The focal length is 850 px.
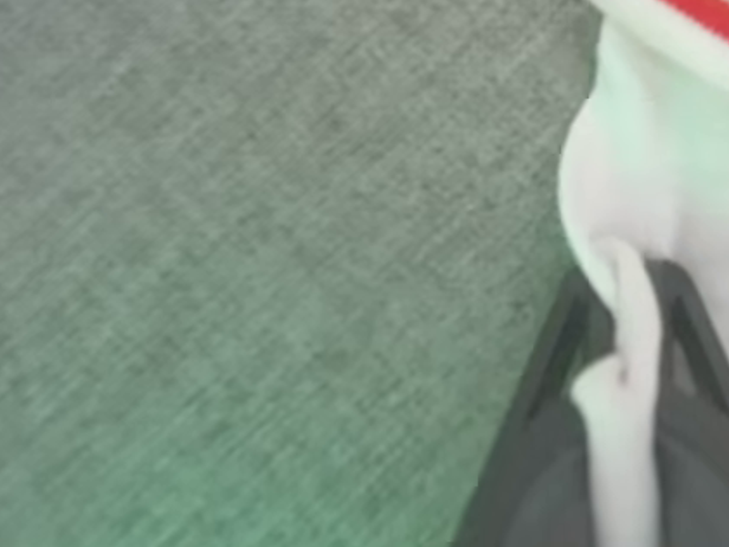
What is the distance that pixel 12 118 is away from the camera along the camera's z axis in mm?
122

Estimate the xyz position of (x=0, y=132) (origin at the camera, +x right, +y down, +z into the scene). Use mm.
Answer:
(-43, -18, 123)

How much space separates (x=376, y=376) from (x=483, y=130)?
1.29 inches

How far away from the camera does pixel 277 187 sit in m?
0.115

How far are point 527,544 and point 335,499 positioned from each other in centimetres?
5.0

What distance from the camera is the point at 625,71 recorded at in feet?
0.311

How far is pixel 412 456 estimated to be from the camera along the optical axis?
0.111m

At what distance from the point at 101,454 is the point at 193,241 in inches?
1.05

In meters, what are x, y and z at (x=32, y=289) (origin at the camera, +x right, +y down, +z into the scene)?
(-0.038, 0.001, 0.121)

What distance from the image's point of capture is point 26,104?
0.122 m

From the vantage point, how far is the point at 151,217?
11.8 centimetres

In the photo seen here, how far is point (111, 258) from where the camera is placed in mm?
119

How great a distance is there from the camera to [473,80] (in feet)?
0.360

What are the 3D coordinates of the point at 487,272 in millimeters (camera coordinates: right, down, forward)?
(15, 0, 109)

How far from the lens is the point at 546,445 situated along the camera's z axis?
72mm

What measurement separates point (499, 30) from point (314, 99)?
25 millimetres

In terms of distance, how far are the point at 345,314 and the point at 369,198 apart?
1.4 centimetres
